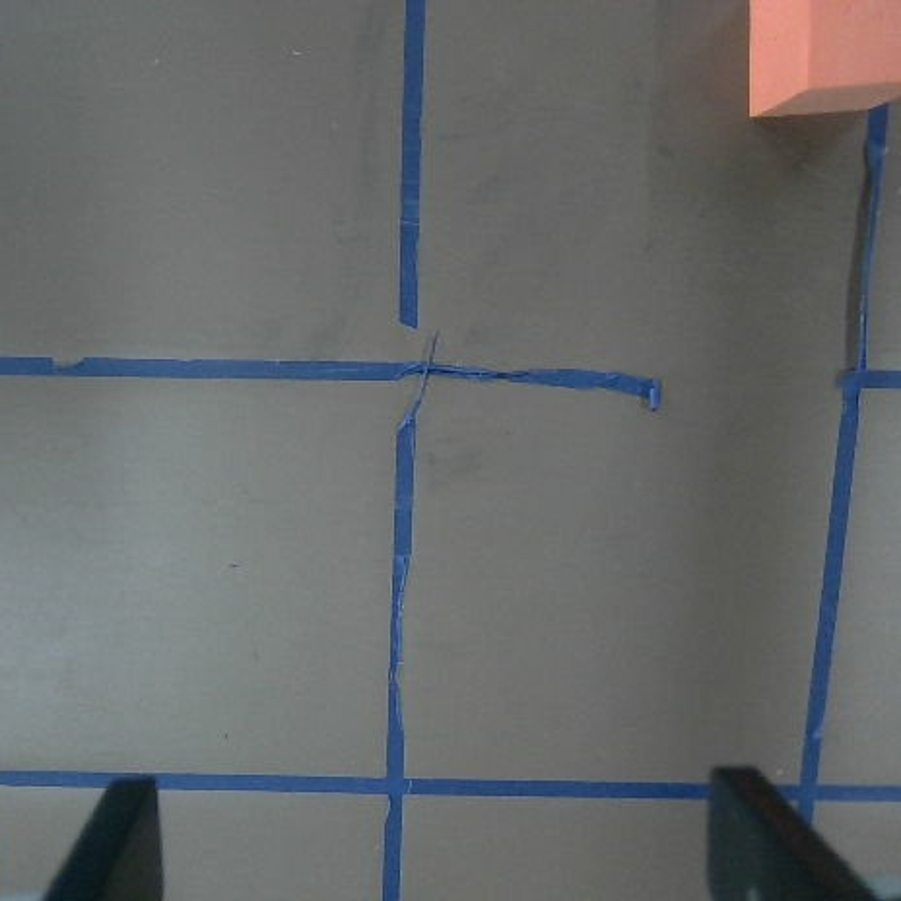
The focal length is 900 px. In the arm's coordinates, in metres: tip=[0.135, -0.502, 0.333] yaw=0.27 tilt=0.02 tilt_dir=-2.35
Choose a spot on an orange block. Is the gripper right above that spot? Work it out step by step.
Orange block: at (826, 57)
Going straight down, the gripper lands at: (397, 507)
Offset right in the image ≈ 0.193 m
Offset up in the image ≈ 0.211 m
Image right, in the arm's axes = (cos(yaw), sin(yaw)) = (cos(0.27), sin(0.27)) = (0.964, 0.267)
Image up, in the arm's axes = (-sin(yaw), cos(yaw)) = (-0.267, 0.964)
Move = offset right × image right + offset up × image up = 0.193 × (0.964, 0.267) + 0.211 × (-0.267, 0.964) = (0.130, 0.255) m
Target = tip + move = (0.135, -0.502) + (0.130, 0.255) = (0.265, -0.247) m
Length of the move = √(0.130² + 0.255²) = 0.286 m
Lined up (within 0.02 m)? 0.286 ≥ 0.02, so no
